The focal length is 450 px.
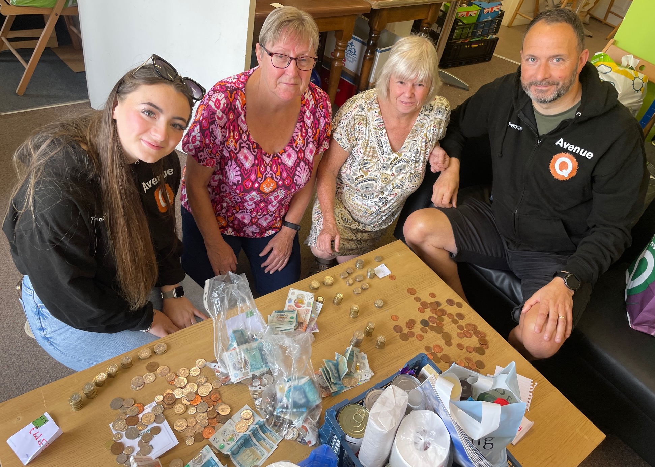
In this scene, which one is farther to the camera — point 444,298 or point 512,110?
point 512,110

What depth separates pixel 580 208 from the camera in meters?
1.88

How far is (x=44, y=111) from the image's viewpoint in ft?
9.55

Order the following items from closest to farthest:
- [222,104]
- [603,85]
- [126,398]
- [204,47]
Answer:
1. [126,398]
2. [222,104]
3. [603,85]
4. [204,47]

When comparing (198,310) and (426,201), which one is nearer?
(198,310)

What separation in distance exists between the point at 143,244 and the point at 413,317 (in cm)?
85

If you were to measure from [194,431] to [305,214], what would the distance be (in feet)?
5.81

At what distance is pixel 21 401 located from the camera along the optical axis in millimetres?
1038

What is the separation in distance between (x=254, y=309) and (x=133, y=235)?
1.29 feet

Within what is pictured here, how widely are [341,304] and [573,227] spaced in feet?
3.73

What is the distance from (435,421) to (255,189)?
42.9 inches

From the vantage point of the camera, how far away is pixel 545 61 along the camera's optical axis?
175 centimetres

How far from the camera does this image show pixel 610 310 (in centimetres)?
178

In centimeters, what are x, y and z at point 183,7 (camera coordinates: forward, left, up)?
(233, 75, 117)

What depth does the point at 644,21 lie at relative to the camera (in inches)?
109

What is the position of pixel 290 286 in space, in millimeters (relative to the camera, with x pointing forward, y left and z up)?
(1452, 120, -171)

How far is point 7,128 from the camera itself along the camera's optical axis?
8.90 ft

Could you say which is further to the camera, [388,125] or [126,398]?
[388,125]

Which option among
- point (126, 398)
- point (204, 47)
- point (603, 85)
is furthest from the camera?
point (204, 47)

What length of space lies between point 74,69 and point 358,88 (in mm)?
2174

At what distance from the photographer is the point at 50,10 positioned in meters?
2.89

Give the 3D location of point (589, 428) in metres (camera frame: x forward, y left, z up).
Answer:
(1.24, -0.72, -0.54)

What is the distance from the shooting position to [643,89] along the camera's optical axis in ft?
8.43
